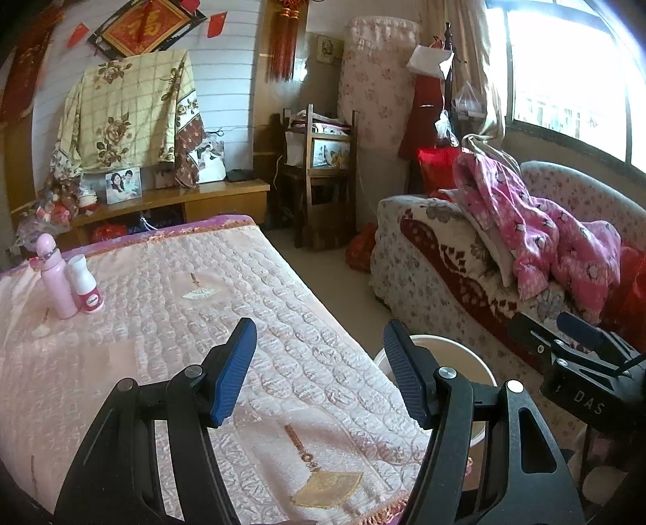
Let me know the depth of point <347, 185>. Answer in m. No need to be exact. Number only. 1.6
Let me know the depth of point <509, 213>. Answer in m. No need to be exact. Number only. 0.6
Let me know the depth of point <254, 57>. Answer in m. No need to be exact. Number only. 1.3
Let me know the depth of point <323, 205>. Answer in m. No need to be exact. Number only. 1.5
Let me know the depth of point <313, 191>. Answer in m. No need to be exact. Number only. 1.5
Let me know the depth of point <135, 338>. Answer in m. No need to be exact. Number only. 0.3
